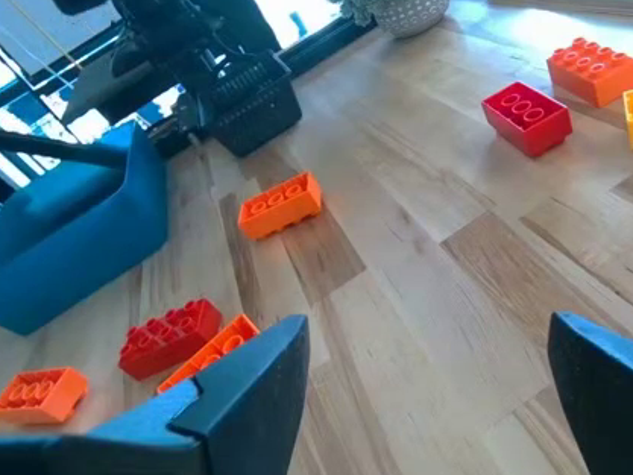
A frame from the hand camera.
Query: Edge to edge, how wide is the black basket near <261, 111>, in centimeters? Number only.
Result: 9.8
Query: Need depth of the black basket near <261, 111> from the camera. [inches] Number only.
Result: 20.4
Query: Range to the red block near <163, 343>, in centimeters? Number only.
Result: 31.3
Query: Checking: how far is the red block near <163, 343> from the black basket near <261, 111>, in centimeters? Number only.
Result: 29.1
